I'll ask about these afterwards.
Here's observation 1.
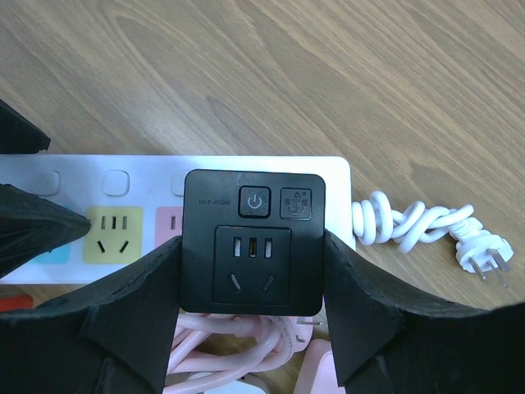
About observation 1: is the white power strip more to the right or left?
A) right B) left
B) left
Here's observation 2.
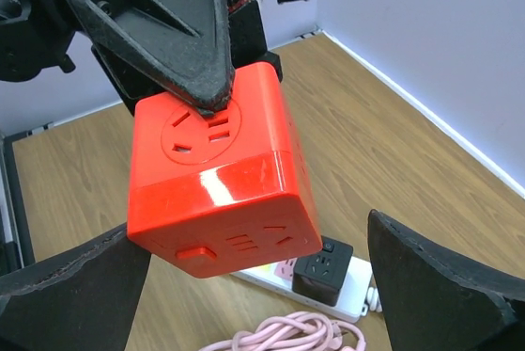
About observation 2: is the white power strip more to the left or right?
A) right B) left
A) right
